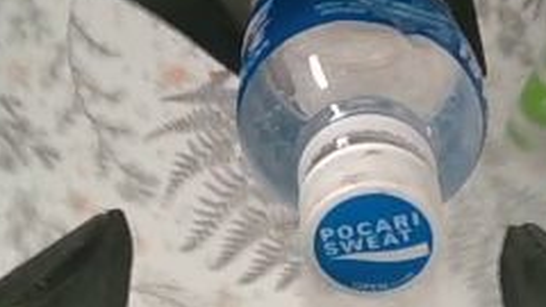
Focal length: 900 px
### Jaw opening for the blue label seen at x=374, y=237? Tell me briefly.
Looks like 2.4 centimeters.

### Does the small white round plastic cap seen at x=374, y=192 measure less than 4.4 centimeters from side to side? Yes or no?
yes

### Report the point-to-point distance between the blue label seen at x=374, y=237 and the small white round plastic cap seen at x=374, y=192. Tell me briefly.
About 1.0 centimeters apart.

